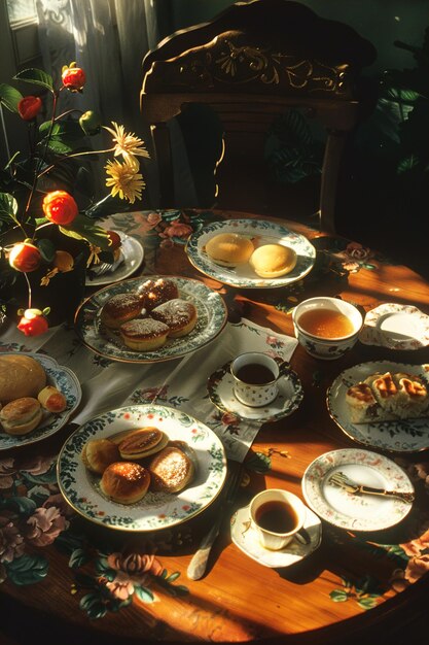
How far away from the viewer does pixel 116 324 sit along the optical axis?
1.31 metres

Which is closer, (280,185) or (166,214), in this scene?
(166,214)

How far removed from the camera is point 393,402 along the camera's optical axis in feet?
3.78

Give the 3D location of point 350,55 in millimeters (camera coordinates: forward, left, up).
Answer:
(1821, -374, 736)

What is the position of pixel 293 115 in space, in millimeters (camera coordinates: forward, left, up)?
(2818, -338, 880)

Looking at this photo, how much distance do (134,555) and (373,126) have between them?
7.89ft

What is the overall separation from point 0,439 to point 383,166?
225 cm

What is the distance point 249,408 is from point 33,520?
1.34ft

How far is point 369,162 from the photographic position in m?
2.88

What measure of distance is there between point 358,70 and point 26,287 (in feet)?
3.69

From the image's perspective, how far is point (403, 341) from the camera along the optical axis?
4.40 ft

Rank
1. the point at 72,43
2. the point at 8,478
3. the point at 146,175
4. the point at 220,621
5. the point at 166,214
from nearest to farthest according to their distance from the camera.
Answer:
the point at 220,621 < the point at 8,478 < the point at 166,214 < the point at 72,43 < the point at 146,175

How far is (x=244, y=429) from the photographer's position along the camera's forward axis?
1.14 meters

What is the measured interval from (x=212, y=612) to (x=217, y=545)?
105 mm

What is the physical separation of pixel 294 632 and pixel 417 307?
81 centimetres

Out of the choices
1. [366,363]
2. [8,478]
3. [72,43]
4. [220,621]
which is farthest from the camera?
[72,43]

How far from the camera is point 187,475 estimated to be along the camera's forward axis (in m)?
1.00

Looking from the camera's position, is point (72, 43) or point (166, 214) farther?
point (72, 43)

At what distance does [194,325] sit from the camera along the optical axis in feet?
4.38

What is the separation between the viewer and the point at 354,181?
2889 millimetres

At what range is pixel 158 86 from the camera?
1817 mm

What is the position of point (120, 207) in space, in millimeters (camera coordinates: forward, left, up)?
(1256, 178, 218)

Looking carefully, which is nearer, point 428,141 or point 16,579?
point 16,579
